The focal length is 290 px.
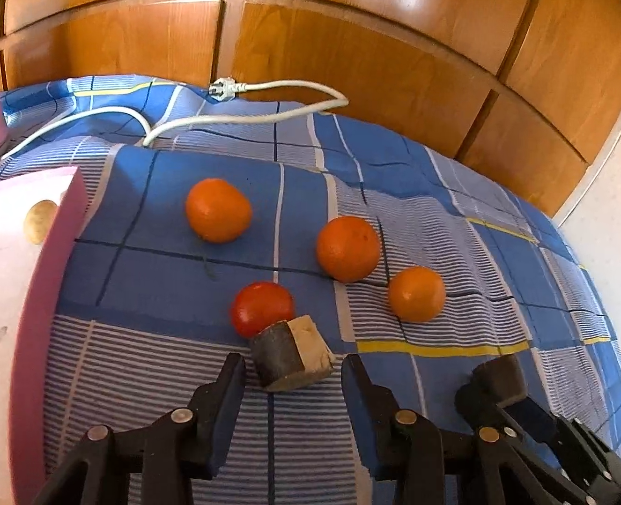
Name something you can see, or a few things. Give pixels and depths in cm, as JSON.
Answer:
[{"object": "pink box", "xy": [60, 249], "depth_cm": 11.1}, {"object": "tomato", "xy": [261, 308], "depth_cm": 12.2}]

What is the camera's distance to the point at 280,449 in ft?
0.326

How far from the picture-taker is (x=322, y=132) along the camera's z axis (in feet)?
1.005

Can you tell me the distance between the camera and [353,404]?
0.297 feet

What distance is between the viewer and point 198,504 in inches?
2.83

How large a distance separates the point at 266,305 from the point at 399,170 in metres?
0.234

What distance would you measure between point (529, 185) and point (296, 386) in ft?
2.026

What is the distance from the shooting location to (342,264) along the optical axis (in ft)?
0.528

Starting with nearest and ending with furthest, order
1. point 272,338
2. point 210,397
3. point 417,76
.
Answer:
point 210,397 → point 272,338 → point 417,76

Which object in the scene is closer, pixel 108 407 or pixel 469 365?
pixel 108 407

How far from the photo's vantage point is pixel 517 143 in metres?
0.396

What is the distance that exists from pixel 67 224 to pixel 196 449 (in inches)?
5.70

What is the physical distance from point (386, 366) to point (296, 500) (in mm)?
83

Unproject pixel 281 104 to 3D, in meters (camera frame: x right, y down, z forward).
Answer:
(-0.031, -0.174, 0.305)

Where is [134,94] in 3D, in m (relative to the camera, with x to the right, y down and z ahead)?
(-0.214, -0.209, 0.274)

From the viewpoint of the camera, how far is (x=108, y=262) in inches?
5.30

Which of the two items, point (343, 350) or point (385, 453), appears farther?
point (343, 350)

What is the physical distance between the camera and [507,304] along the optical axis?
20.9 cm
